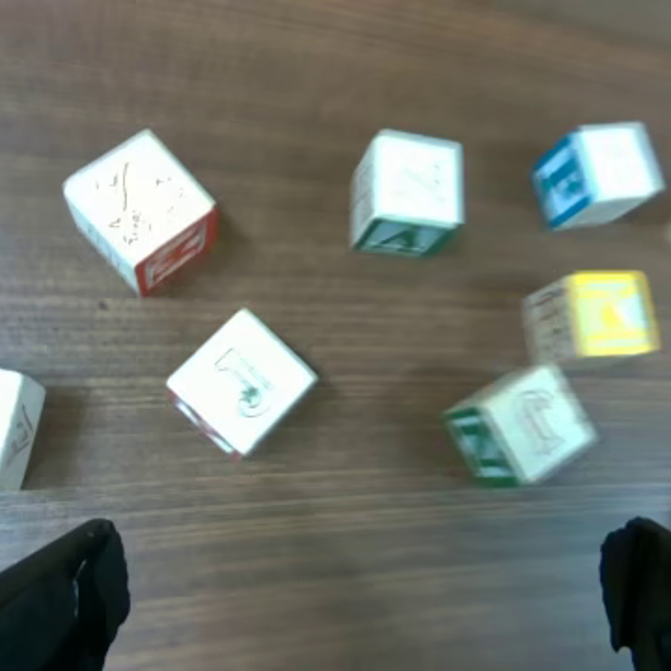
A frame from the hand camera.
> Would someone who claims the pale wooden cube at 520,429 lies right of the image centre be mistaken?
A. no
B. yes
A.
> If you scanned the image starting at its left edge, which would you reach last, the plain-faced cube at 405,189 or the pale wooden cube at 520,429?
A. the plain-faced cube
B. the pale wooden cube
B.
> Viewed upside down, would the plain-faced cube at 405,189 look lower in the photo than the pale wooden cube at 520,429?
A. yes
B. no
A.
